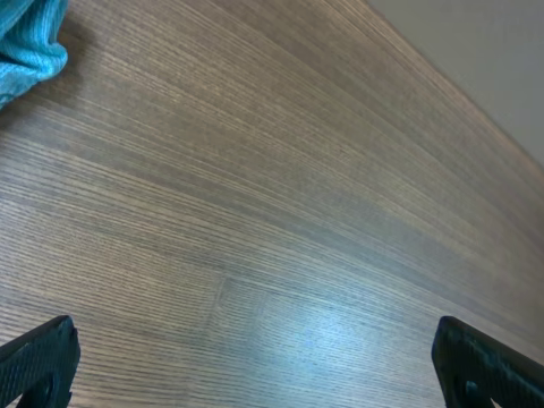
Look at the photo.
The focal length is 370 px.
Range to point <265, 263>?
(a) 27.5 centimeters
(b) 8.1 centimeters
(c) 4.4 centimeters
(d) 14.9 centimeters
a
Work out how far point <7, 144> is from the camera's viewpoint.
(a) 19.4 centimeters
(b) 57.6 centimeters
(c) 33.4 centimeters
a
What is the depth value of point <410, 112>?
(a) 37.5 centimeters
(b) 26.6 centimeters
a
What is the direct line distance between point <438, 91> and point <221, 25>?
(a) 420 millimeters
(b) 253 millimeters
b
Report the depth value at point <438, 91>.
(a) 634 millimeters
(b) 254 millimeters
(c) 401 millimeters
c
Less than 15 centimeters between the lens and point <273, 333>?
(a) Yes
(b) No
b
